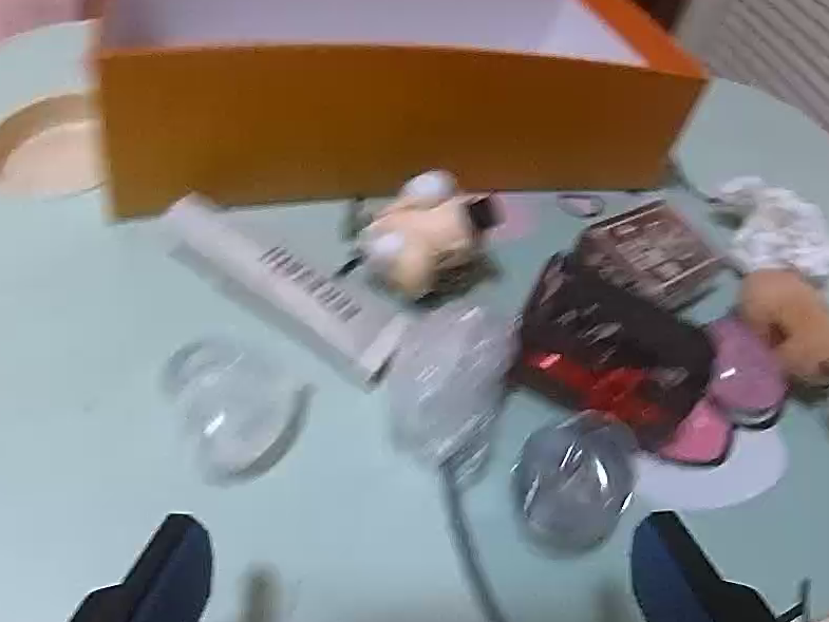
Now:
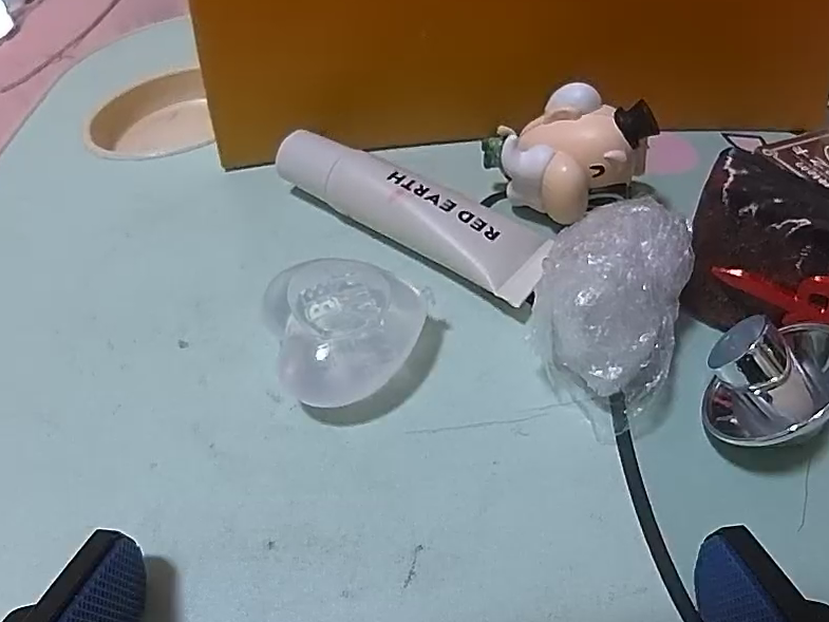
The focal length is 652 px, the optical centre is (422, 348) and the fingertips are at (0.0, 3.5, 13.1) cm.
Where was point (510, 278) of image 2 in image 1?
[366, 349]
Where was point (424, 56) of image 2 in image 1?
[293, 132]
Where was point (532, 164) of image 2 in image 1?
[388, 247]
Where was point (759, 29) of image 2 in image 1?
[607, 109]
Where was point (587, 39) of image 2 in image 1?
[450, 115]
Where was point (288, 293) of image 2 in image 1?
[184, 367]
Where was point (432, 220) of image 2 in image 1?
[300, 304]
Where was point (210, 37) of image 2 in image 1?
[115, 109]
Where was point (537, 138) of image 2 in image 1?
[393, 225]
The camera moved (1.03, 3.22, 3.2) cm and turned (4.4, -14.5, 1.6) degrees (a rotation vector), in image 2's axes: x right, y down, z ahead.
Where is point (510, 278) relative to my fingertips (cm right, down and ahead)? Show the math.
Match in image 1: (366, 349)
Lens distortion: small
Without the rotation = (366, 349) rotated by (-4.4, 14.5, -1.6) degrees = (533, 399)
Parallax in y = 399 − 278 = 121 px
Pixels from centre = 399 − 348 = 51 px
Depth = (focal length × move down − pixels from centre × move ahead) / parallax = (652 × 3.22 − 51 × 3.2) / 121 = (2099.44 − 163.2) / 121 = 1936.24 / 121 = 16.0 cm
Right of the camera = (x − centre x) × depth / focal length = (510 − 422) × 16.0 / 652 = 2.2 cm
Down from the camera = (y − centre y) × depth / focal length = (278 − 348) × 16.0 / 652 = -1.7 cm
Offset = (right, down, depth) − fingertips = (2.2, -1.7, 16.0) − (0.0, 3.5, 13.1) = (2.2, -5.2, 2.9) cm
Between the fingers? no
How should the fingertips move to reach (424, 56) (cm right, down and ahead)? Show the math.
Match in image 1: (293, 132)
Lens distortion: too large to triangulate
Depth ≈ 17.8 cm
Right of the camera ≈ 0.0 cm
Down from the camera ≈ -8.6 cm
Offset = (right, down, depth) − fingertips = (0.0, -8.6, 17.8) − (0.0, 3.5, 13.1) = (0.0, -12.1, 4.7) cm
Between the fingers? no
